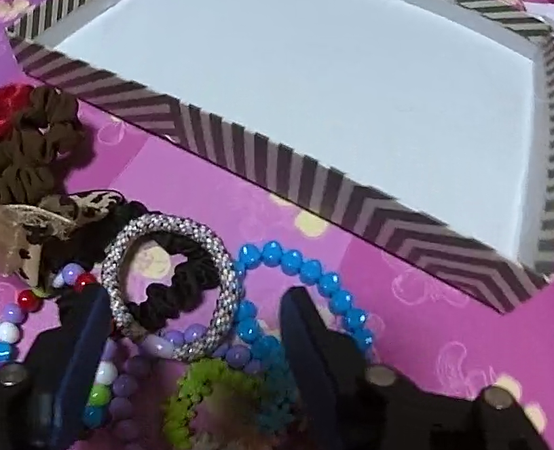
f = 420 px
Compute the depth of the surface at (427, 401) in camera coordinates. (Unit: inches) Close to 3.1 inches.
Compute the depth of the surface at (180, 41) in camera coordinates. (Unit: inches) Estimated at 9.9 inches.
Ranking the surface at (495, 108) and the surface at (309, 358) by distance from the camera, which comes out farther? The surface at (495, 108), it's more distant.
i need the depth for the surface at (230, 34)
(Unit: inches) Roughly 10.1 inches.
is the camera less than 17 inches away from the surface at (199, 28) Yes.
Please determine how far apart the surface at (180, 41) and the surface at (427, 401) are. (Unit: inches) Around 10.0 inches, point to point.
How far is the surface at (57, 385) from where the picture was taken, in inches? I'd estimate 2.8 inches.
